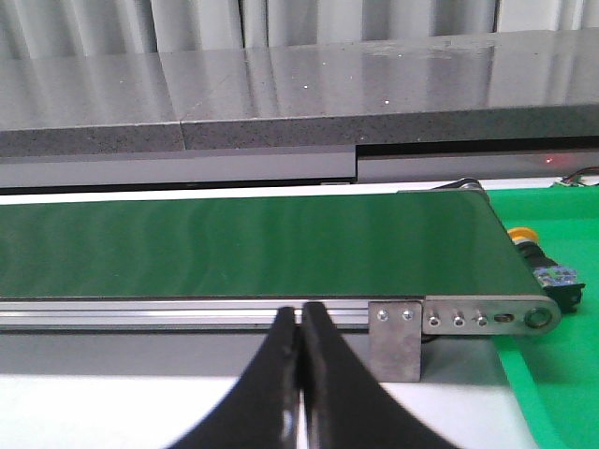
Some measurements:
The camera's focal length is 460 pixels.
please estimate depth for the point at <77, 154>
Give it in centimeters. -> 61.5 cm
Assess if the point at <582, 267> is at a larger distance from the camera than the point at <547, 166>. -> no
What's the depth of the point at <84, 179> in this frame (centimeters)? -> 64.6 cm
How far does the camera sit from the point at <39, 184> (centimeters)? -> 66.0 cm
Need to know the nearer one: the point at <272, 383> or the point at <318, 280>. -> the point at <272, 383>
